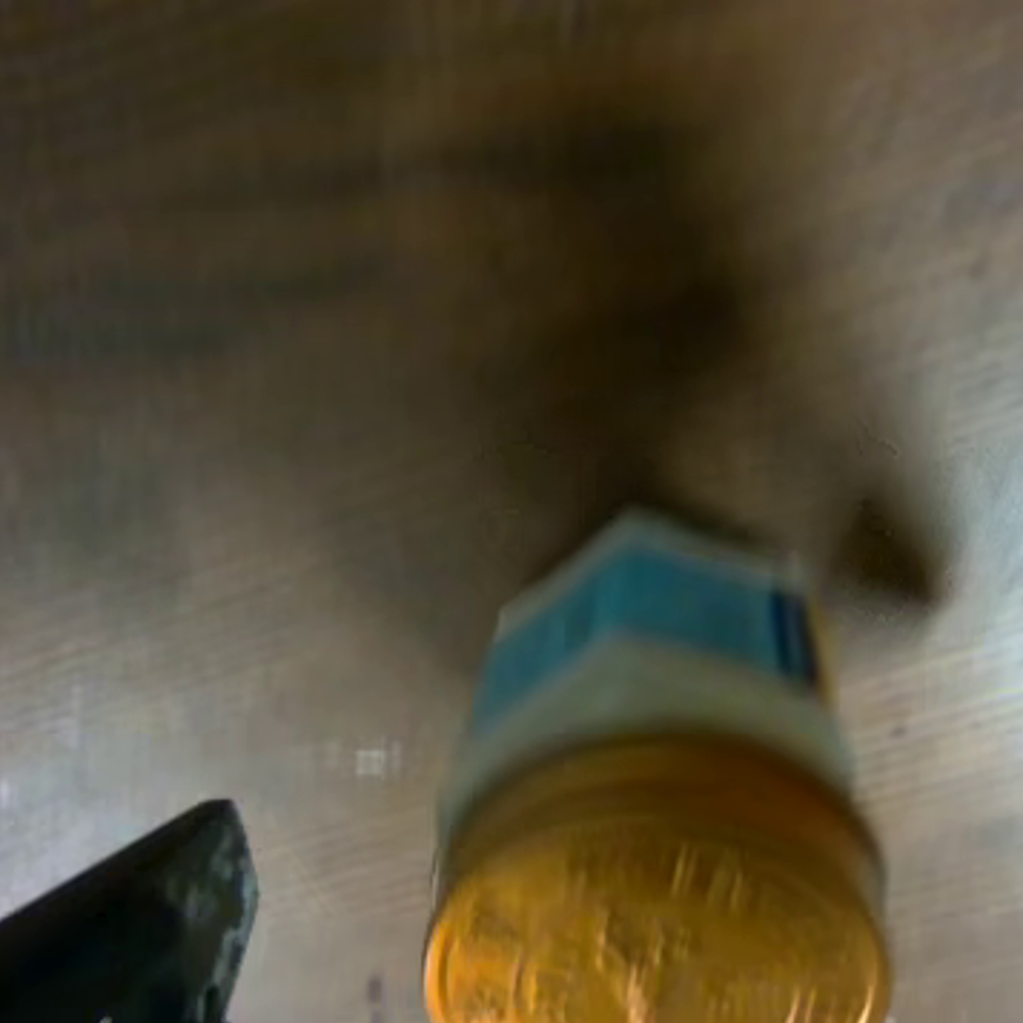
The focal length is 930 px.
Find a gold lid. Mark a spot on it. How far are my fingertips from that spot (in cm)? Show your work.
Where the fingertips would meet: pixel (645, 854), depth ≈ 9.5 cm
Gold lid: pixel (660, 872), depth ≈ 6.9 cm
Forward = object depth − fingertip depth = 6.9 − 9.5 = -2.6 cm
Right of the fingertips ≈ 0.1 cm
Down from the fingertips ≈ -0.8 cm
Total distance = √(forward² + right² + down²) = √((-2.6)² + 0.1² + (-0.8)²) = 2.7 cm
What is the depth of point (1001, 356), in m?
0.105
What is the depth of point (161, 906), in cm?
7.4
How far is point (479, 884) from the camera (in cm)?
7.0
